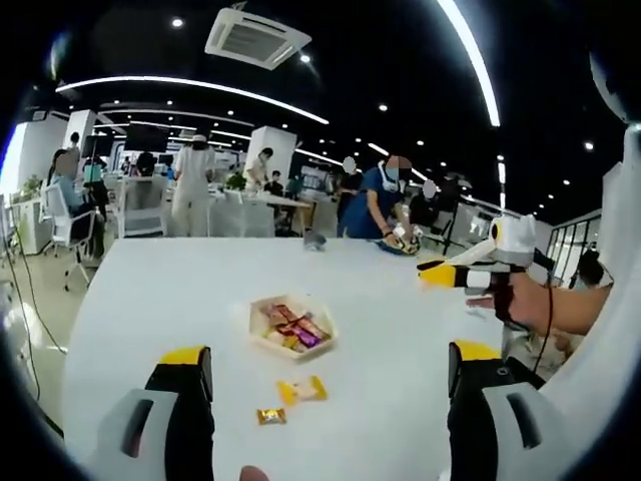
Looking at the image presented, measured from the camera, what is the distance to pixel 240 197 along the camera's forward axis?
6.131 ft

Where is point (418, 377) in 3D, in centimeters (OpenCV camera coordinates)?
(20.2, 28.2, 37.1)

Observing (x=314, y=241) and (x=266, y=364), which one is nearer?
(x=266, y=364)

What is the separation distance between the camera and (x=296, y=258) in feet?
3.10

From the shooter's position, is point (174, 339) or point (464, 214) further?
point (464, 214)

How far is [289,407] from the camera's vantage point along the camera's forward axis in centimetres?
26.6

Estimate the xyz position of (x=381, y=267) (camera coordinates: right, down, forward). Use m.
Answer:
(0.287, 0.098, 1.076)

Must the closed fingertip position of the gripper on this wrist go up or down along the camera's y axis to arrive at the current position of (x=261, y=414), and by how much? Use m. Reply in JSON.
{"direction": "down", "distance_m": 0.199}

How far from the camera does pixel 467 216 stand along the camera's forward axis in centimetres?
502.1

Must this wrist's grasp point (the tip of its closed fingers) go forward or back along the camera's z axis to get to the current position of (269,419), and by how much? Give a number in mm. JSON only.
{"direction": "forward", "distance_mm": 106}

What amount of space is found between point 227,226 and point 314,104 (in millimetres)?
3850

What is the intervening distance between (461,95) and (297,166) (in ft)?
11.37

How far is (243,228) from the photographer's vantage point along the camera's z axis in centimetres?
118.3

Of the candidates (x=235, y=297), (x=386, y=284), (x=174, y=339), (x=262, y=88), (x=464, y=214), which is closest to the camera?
(x=174, y=339)

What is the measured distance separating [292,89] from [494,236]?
420.4cm

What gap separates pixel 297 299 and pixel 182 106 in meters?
5.82

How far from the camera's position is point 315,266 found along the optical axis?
902mm

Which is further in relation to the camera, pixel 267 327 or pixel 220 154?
pixel 220 154

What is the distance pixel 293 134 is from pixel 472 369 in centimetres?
620.9

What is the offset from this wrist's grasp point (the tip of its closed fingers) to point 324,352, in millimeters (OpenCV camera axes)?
(-1, 171, 291)

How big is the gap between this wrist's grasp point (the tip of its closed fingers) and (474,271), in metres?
0.22

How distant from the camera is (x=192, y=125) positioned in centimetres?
452.0

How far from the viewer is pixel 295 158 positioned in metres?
4.22

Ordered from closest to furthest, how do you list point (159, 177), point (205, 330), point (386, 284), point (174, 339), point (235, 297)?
point (174, 339), point (205, 330), point (235, 297), point (386, 284), point (159, 177)

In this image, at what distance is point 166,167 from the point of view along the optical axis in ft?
14.89

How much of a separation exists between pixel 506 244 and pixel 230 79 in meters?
4.32

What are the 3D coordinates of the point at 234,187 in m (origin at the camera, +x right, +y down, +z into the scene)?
(-1.359, -0.900, 2.885)
